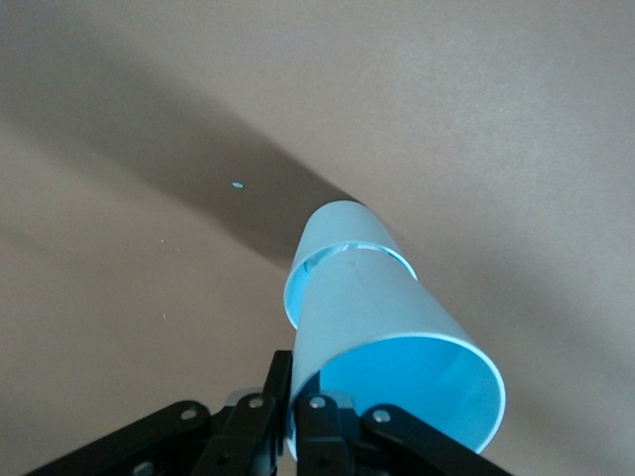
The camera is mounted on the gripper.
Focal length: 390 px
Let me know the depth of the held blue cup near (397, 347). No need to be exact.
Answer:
19 centimetres.
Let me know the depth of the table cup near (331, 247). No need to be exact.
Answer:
21 centimetres.
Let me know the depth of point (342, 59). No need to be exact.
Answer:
23 centimetres.
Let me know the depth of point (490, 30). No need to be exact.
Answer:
23 centimetres.
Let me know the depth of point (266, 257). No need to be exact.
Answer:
30 centimetres.
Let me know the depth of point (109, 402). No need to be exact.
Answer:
38 centimetres.
